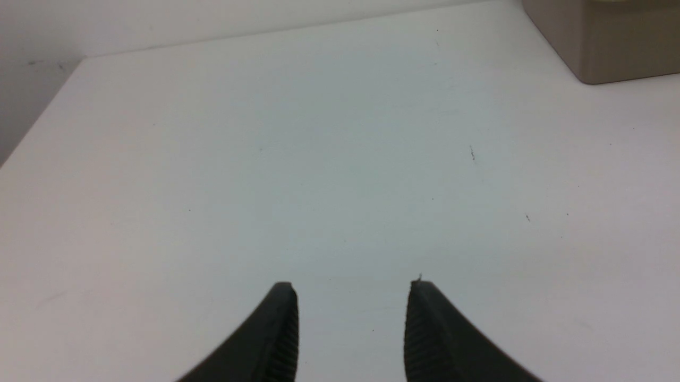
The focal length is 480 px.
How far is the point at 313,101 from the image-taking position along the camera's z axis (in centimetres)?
43.0

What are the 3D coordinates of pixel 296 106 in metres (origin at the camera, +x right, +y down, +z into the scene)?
(-0.041, -0.081, 0.427)

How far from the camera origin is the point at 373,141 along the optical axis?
1.237 ft

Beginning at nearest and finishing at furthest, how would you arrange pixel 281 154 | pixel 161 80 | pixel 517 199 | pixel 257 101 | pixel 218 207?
pixel 517 199 < pixel 218 207 < pixel 281 154 < pixel 257 101 < pixel 161 80

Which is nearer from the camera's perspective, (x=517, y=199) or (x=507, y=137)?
(x=517, y=199)

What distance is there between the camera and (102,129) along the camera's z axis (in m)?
0.44

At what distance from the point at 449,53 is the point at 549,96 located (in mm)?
111

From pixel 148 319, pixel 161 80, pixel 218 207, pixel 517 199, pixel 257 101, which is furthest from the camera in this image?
pixel 161 80

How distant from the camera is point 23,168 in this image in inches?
16.08

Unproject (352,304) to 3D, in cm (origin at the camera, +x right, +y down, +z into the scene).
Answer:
(0.6, 6.1, 27.1)

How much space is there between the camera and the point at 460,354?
8.2 cm

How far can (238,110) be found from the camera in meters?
0.43

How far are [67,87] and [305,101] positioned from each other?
0.27m

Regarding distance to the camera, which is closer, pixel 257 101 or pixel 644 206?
pixel 644 206

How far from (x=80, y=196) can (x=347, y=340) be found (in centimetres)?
24.8

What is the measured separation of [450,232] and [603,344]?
0.333ft

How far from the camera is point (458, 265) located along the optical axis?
282 millimetres

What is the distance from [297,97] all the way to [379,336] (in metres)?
0.25

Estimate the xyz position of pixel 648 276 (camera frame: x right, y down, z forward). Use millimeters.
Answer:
(166, 43, 262)

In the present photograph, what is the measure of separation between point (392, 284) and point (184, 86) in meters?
0.32

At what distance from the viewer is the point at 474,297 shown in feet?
0.87

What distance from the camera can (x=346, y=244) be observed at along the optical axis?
0.30 m

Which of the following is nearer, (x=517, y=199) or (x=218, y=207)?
(x=517, y=199)
